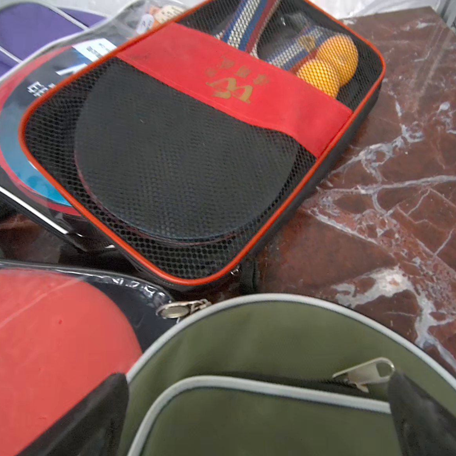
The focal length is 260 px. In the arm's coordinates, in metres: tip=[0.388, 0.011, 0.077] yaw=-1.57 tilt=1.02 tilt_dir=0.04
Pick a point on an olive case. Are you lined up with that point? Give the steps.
Olive case: at (254, 430)
Going straight down, the gripper lands at: (261, 390)
Offset right in the image ~ -0.003 m
Offset up in the image ~ -0.014 m
Image right, in the arm's axes = (cos(yaw), sin(yaw)) = (cos(-1.57), sin(-1.57)) = (0.001, -1.000)
Image up, in the arm's axes = (-sin(yaw), cos(yaw)) = (1.000, 0.001)
Move = offset right * image right + offset up * image up = -0.003 * (0.001, -1.000) + (-0.014) * (1.000, 0.001) = (-0.014, 0.003) m
New position = tip + move = (0.388, 0.011) + (-0.014, 0.003) = (0.374, 0.014) m
Distance to move = sqrt((-0.014)**2 + 0.003**2) = 0.014 m
Lined up (within 0.02 m)? 0.014 < 0.02, so yes
